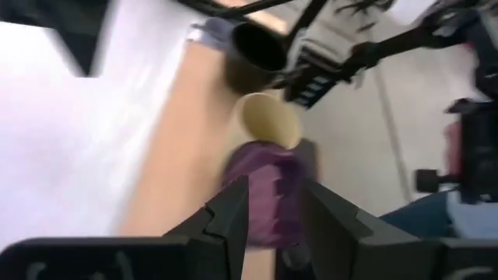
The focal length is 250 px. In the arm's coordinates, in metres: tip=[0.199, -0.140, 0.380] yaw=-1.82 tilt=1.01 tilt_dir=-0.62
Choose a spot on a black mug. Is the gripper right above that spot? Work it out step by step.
Black mug: pixel (257, 54)
Going straight down, the gripper lands at: (139, 268)
Gap right in the picture ~ 0.105 m
Gap up in the picture ~ 0.353 m
Picture right, in the arm's axes = (cos(yaw), sin(yaw)) = (cos(-1.82), sin(-1.82)) = (-0.247, -0.969)
Picture up, in the arm's axes = (-sin(yaw), cos(yaw)) = (0.969, -0.247)
Move = gap right * picture right + gap up * picture up = 0.105 * (-0.247, -0.969) + 0.353 * (0.969, -0.247) = (0.316, -0.189) m
New position = tip + move = (0.199, -0.140) + (0.316, -0.189) = (0.515, -0.329) m
Distance to move = sqrt(0.316**2 + (-0.189)**2) = 0.368 m
Lined up (within 0.02 m)? 0.368 >= 0.02, so no
